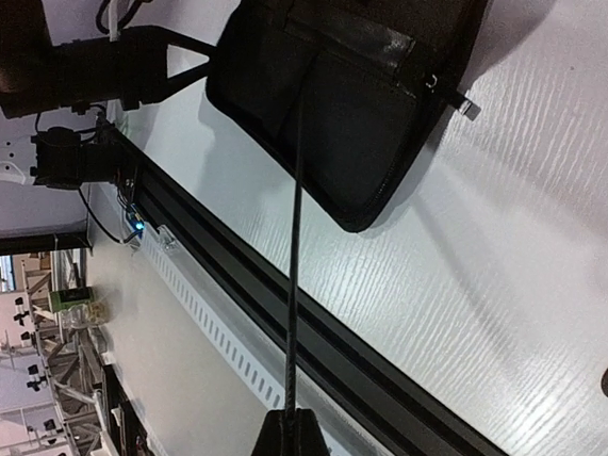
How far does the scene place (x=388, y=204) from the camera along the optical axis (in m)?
0.216

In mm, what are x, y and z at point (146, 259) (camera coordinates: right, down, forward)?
(-222, 43, 480)

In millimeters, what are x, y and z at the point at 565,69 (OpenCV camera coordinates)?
(129, -78, 136)

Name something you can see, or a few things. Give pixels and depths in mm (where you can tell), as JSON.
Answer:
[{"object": "comb", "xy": [296, 249]}, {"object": "case", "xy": [354, 100], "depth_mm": 217}]

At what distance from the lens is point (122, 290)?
1.870 feet

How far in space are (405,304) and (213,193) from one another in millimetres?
219

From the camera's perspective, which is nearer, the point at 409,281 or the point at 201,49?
the point at 409,281

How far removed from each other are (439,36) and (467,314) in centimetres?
15.3

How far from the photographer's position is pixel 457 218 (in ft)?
0.611

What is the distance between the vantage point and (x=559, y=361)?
0.480 ft

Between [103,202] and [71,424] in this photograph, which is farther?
[71,424]

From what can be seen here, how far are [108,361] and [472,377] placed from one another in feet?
2.639

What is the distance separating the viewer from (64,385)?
3243mm

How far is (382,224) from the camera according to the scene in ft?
0.723

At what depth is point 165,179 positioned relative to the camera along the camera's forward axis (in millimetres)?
423

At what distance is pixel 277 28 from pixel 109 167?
371mm

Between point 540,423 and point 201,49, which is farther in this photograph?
point 201,49

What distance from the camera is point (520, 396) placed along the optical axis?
16.1 centimetres
